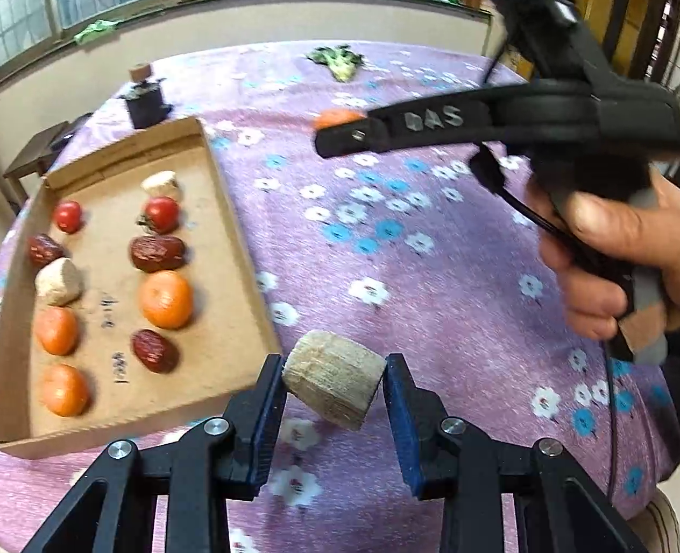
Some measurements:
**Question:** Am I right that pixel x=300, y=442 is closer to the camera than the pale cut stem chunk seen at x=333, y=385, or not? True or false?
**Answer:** False.

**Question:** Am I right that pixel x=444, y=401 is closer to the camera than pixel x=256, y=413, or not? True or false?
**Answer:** False.

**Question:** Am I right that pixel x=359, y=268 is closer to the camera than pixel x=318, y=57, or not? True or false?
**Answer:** True.

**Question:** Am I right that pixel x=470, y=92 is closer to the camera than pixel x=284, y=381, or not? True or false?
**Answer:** True.

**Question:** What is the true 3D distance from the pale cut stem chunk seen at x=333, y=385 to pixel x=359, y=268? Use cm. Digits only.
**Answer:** 14.4

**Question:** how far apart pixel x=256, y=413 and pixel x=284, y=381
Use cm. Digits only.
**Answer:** 2.6

